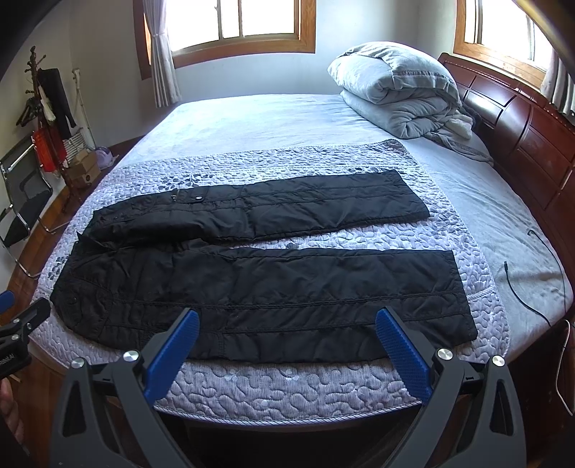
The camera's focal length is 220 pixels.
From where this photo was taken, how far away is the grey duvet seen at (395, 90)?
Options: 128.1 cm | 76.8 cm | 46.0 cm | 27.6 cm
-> 76.8 cm
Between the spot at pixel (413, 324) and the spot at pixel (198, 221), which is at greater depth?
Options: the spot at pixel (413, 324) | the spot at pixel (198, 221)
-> the spot at pixel (198, 221)
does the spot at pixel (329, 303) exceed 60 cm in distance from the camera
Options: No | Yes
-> No
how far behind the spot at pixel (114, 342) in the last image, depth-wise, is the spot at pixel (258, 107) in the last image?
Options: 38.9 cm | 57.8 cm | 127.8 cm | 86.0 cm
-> 86.0 cm
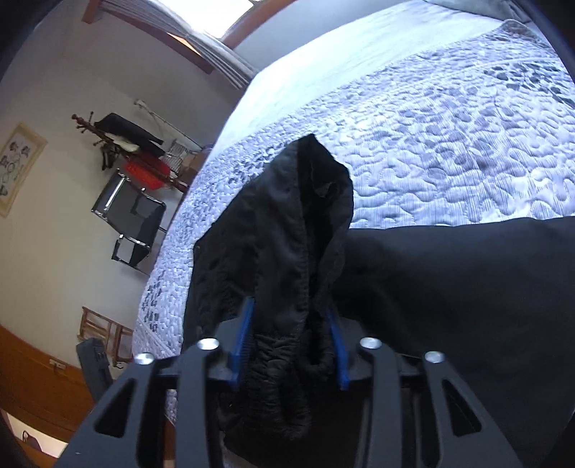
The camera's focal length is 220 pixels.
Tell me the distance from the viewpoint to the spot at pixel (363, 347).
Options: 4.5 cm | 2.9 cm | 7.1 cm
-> 7.1 cm
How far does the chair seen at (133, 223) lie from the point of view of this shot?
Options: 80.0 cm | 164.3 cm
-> 164.3 cm
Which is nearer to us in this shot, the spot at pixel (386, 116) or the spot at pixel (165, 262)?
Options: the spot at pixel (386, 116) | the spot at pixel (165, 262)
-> the spot at pixel (386, 116)
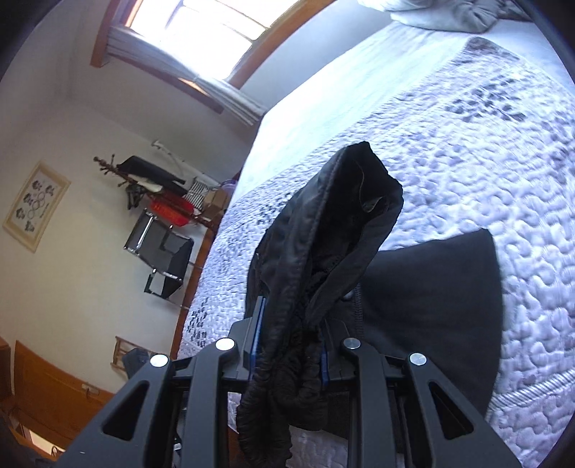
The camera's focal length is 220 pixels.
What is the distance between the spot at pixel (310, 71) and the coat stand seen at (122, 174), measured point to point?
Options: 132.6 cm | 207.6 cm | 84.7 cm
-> 207.6 cm
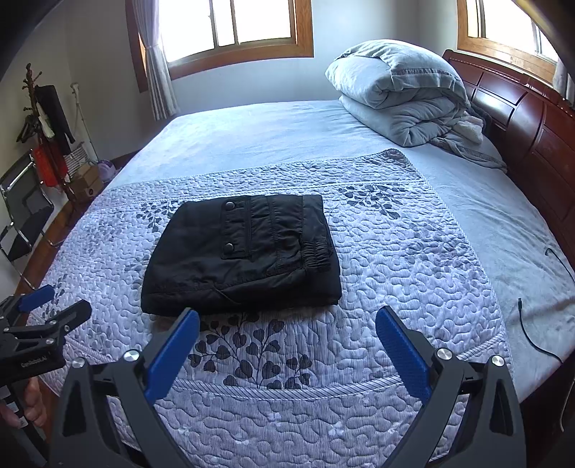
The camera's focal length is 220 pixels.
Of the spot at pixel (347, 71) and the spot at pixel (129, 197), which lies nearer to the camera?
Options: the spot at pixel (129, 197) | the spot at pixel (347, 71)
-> the spot at pixel (129, 197)
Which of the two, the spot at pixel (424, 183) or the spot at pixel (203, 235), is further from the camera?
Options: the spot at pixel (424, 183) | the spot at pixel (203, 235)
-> the spot at pixel (424, 183)
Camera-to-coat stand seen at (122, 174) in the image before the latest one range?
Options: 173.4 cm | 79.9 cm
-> 173.4 cm
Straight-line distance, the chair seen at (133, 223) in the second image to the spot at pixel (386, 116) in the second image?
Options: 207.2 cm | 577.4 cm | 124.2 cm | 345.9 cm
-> 207.2 cm
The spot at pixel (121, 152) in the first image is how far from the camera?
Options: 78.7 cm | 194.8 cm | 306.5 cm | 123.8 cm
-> 194.8 cm
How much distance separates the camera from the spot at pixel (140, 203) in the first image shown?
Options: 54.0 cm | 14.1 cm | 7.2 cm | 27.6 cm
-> 54.0 cm
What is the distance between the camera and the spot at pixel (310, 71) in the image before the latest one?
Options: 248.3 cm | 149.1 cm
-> 149.1 cm
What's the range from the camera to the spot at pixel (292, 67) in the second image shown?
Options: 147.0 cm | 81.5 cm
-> 81.5 cm
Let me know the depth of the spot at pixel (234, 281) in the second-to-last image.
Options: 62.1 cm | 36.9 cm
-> 62.1 cm
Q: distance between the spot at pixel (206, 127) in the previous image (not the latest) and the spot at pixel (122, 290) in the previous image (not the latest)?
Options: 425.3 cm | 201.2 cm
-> 201.2 cm
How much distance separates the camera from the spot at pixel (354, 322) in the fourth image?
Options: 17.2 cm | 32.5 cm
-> 32.5 cm
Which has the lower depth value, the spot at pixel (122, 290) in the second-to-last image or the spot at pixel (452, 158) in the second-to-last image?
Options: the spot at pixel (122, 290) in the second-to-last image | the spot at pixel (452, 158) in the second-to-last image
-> the spot at pixel (452, 158) in the second-to-last image
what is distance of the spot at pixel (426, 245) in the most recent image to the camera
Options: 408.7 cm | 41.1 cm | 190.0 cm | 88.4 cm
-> 41.1 cm
